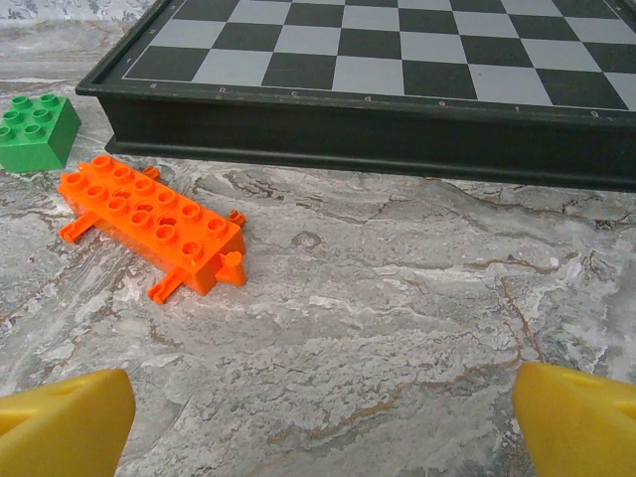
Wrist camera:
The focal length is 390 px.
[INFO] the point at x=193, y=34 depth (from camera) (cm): 25
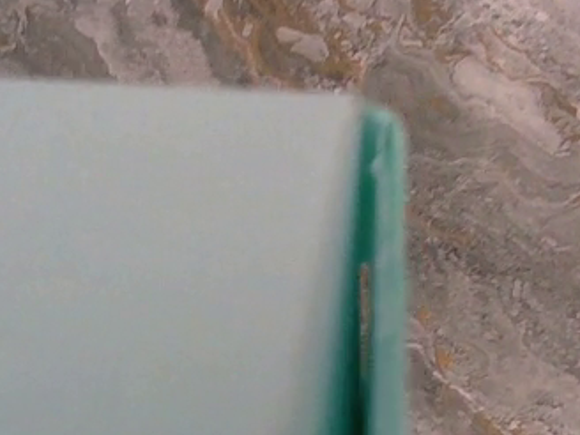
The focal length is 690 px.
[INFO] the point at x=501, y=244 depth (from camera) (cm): 20
